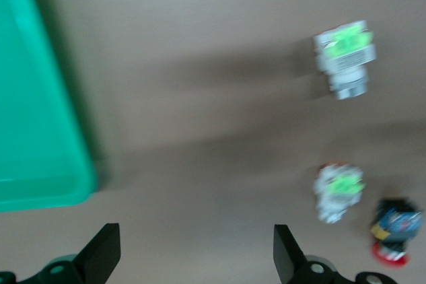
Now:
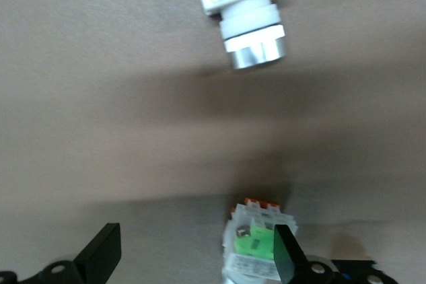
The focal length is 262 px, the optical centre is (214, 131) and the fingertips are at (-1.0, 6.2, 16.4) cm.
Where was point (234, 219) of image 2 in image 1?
[323, 175]
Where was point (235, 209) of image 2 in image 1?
[324, 170]
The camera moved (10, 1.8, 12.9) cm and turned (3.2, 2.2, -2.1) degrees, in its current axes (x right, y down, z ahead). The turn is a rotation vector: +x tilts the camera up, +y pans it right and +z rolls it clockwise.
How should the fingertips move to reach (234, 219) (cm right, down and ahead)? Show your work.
Match in image 1: (323, 175)
Lens distortion: small
With the camera's turn undone = (323, 175) rotated by (-3.2, -2.2, 2.1) degrees = (311, 193)
Shift in x = 311 - 234 = 77 px
Pixels from centre = 311 - 214 = 97 px
Depth = (focal length * move right - pixels from centre * move ahead) / shift = (262 * 10 - 97 * 12.9) / 77 = (2620 - 1251.3) / 77 = 1368.7 / 77 = 17.8 cm
Right of the camera = (x - centre x) * depth / focal length = (234 - 214) * 17.8 / 262 = 1.4 cm
Down from the camera = (y - centre y) * depth / focal length = (219 - 131) * 17.8 / 262 = 6.0 cm
Offset = (right, down, depth) - fingertips = (1.4, 6.0, 17.8) - (-1.0, 6.2, 16.4) = (2.4, -0.2, 1.4) cm
Between the fingers? maybe
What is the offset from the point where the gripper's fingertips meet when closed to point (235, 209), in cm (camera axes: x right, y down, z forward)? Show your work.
Match in image 1: (324, 170)
Lens distortion: small
With the camera's turn undone = (324, 170) rotated by (-3.2, -2.2, 2.1) degrees = (312, 188)
Shift in x = 312 - 235 = 77 px
Pixels from centre = 312 - 214 = 98 px
Depth = (focal length * move right - pixels from centre * move ahead) / shift = (262 * 10 - 98 * 12.9) / 77 = (2620 - 1264.2) / 77 = 1355.8 / 77 = 17.6 cm
Right of the camera = (x - centre x) * depth / focal length = (235 - 214) * 17.6 / 262 = 1.4 cm
Down from the camera = (y - centre y) * depth / focal length = (209 - 131) * 17.6 / 262 = 5.2 cm
Offset = (right, down, depth) - fingertips = (1.4, 5.2, 17.6) - (-1.0, 6.2, 16.4) = (2.4, -1.0, 1.2) cm
Between the fingers? maybe
